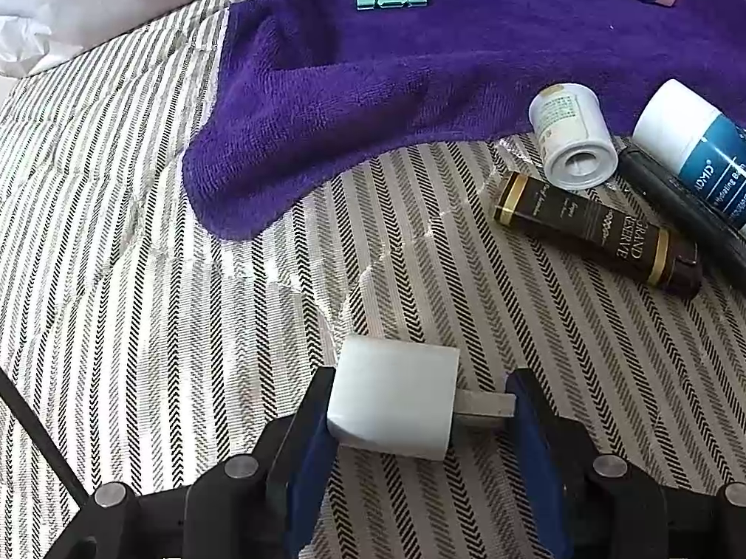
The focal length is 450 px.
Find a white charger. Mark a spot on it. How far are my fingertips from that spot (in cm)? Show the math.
Where the fingertips would meet: pixel (423, 383), depth ≈ 13.1 cm
White charger: pixel (392, 402), depth ≈ 9.9 cm
Ahead = object depth - fingertip depth = 9.9 - 13.1 = -3.2 cm
Right of the fingertips ≈ -0.7 cm
Down from the fingertips ≈ -0.4 cm
Total distance = √(ahead² + right² + down²) = √((-3.2)² + (-0.7)² + (-0.4)²) = 3.3 cm
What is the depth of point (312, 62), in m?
0.179
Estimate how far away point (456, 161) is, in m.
0.174
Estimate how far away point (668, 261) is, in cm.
14.0
